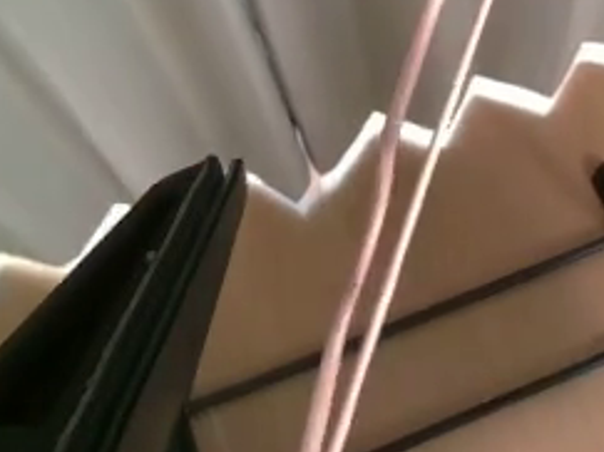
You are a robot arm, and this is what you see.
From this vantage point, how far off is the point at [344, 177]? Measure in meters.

approximately 1.34 m

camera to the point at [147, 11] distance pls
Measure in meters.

approximately 0.88 m

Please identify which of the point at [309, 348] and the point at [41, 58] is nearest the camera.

the point at [41, 58]

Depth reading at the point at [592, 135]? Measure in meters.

approximately 1.30 m

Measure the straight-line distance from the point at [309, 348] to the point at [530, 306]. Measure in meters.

approximately 0.34 m

